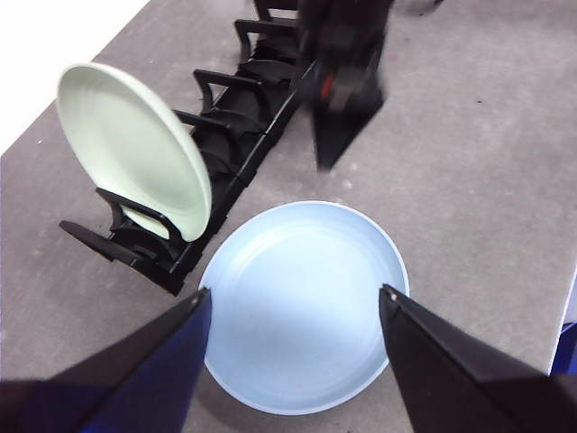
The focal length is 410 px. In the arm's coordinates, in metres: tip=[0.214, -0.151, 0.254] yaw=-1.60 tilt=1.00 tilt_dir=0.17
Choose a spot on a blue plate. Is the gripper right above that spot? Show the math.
Blue plate: pixel (295, 280)
Where the gripper would land: (389, 420)
Gap right in the picture ≈ -0.074 m
Gap up in the picture ≈ 0.127 m
Picture right, in the arm's axes = (cos(yaw), sin(yaw)) = (cos(-1.60), sin(-1.60)) = (-0.029, -1.000)
Picture up, in the arm's axes = (-sin(yaw), cos(yaw)) = (1.000, -0.029)
Move = gap right × picture right + gap up × picture up = -0.074 × (-0.029, -1.000) + 0.127 × (1.000, -0.029) = (0.129, 0.070) m
Goal = tip + move = (0.214, -0.151) + (0.129, 0.070) = (0.343, -0.081) m
Distance to move = √(0.129² + 0.070²) = 0.147 m
Lined up (within 0.02 m)? 0.147 ≥ 0.02, so no
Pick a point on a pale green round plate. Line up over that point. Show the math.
Pale green round plate: pixel (132, 146)
Where the gripper would land: (389, 420)
Gap right in the picture ≈ -0.221 m
Gap up in the picture ≈ 0.258 m
Picture right, in the arm's axes = (cos(yaw), sin(yaw)) = (cos(-1.60), sin(-1.60)) = (-0.029, -1.000)
Picture up, in the arm's axes = (-sin(yaw), cos(yaw)) = (1.000, -0.029)
Move = gap right × picture right + gap up × picture up = -0.221 × (-0.029, -1.000) + 0.258 × (1.000, -0.029) = (0.264, 0.214) m
Goal = tip + move = (0.214, -0.151) + (0.264, 0.214) = (0.478, 0.063) m
Distance to move = √(0.264² + 0.214²) = 0.340 m
Already lined up (within 0.02 m)? 0.340 ≥ 0.02, so no
